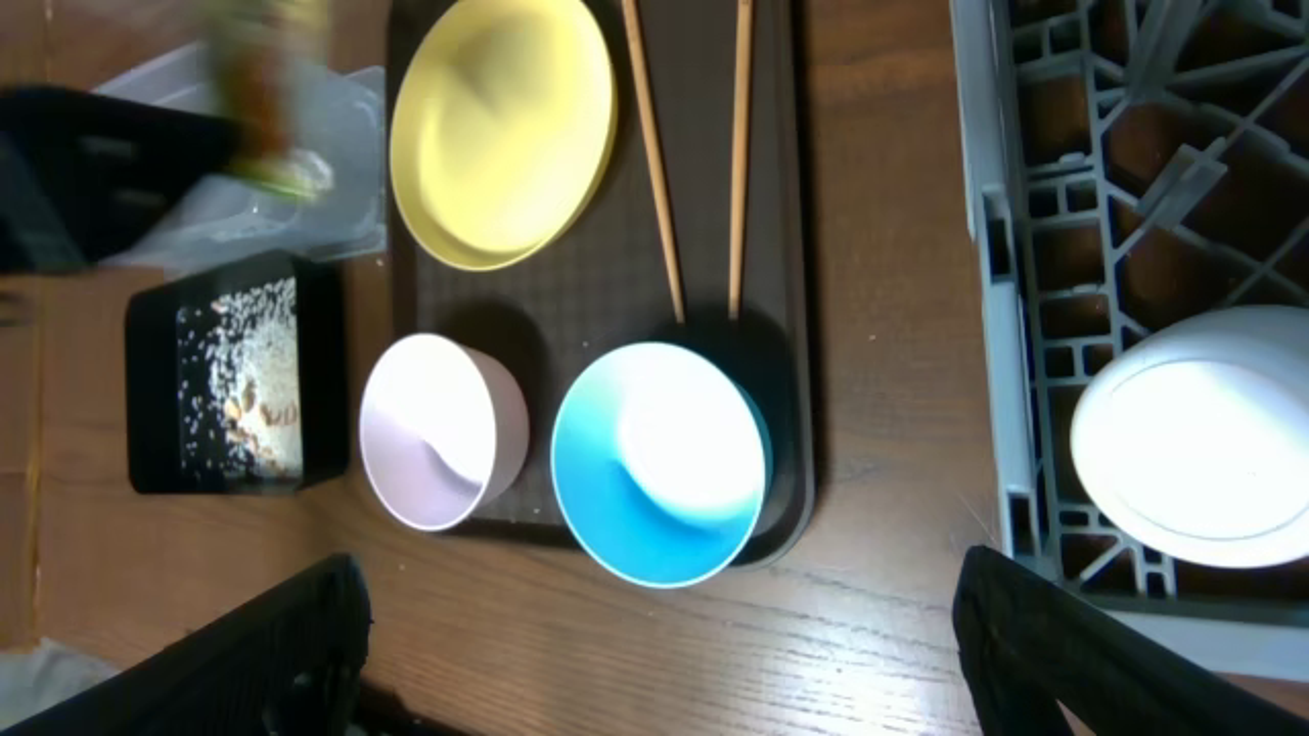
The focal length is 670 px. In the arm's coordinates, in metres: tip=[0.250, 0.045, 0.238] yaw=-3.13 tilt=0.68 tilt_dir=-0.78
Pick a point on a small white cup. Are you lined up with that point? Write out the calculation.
Small white cup: at (442, 411)
Spot straight below the gripper: (911, 458)
Gap right in the picture ≈ -0.297 m
Gap up in the picture ≈ 0.015 m
Picture right, in the arm's axes = (cos(yaw), sin(yaw)) = (cos(-3.13), sin(-3.13)) = (-1.000, -0.012)
Picture up, in the arm's axes = (-sin(yaw), cos(yaw)) = (0.012, -1.000)
Move = gap right × picture right + gap up × picture up = -0.297 × (-1.000, -0.012) + 0.015 × (0.012, -1.000) = (0.297, -0.011) m
New position = tip + move = (0.250, 0.045) + (0.297, -0.011) = (0.547, 0.034) m
Distance to move = √(0.297² + (-0.011)²) = 0.297 m
Lined up (within 0.02 m)? 0.297 ≥ 0.02, so no
